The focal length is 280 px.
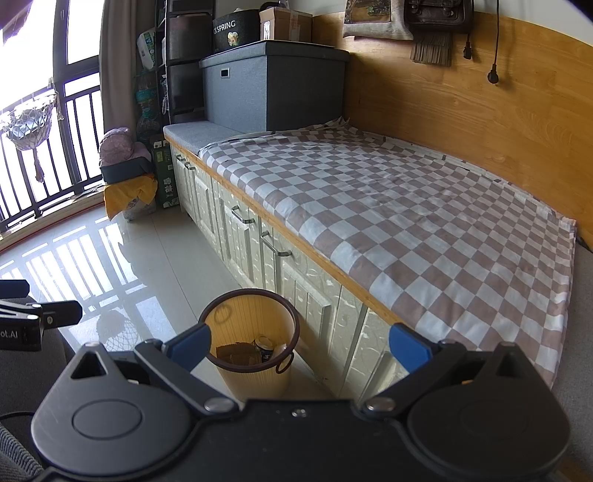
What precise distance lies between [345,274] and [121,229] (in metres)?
1.576

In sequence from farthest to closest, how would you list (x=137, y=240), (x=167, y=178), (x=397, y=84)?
(x=167, y=178), (x=137, y=240), (x=397, y=84)

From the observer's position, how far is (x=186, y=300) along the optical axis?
1.025 m

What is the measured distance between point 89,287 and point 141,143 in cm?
101.2

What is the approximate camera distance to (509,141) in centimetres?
56.6

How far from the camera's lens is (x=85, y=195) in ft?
5.246

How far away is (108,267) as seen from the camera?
3.791ft

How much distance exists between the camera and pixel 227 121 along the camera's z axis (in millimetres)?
1098

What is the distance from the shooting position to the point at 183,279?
1113mm

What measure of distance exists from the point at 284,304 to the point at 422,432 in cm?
65.1

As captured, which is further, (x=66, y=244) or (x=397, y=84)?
(x=66, y=244)

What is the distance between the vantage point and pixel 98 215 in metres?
1.572

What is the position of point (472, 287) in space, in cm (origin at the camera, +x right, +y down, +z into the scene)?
(23.6, 4.2, 33.0)

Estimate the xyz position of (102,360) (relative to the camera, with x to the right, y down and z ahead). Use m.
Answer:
(-0.061, 0.031, 0.064)

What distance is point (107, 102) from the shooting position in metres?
1.332

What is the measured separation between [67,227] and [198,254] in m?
1.257

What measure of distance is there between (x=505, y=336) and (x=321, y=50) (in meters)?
1.007

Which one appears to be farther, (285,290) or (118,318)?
(118,318)

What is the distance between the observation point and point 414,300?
319 mm

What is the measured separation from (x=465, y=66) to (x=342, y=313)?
78.0 centimetres

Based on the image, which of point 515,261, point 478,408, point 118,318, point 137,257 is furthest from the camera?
point 137,257

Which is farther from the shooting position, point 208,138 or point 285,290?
point 208,138

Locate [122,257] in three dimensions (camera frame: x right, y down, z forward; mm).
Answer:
(-944, -2, 1225)
